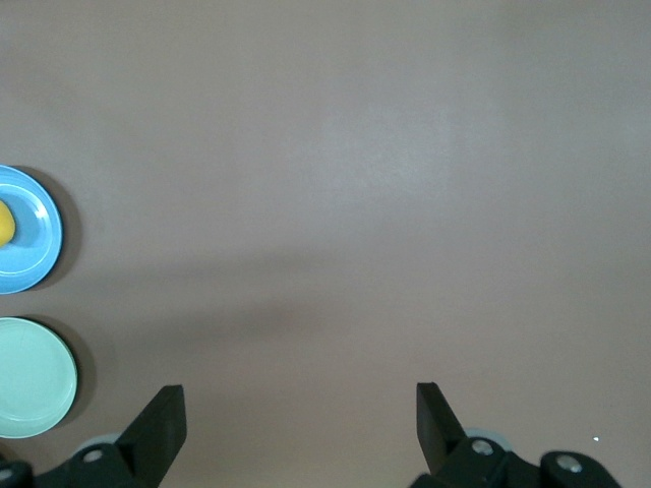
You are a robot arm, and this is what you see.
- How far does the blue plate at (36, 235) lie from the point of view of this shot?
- about 602 mm
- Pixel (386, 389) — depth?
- about 642 mm
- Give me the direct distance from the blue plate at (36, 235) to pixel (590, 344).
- about 896 mm
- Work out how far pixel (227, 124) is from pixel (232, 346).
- about 347 mm
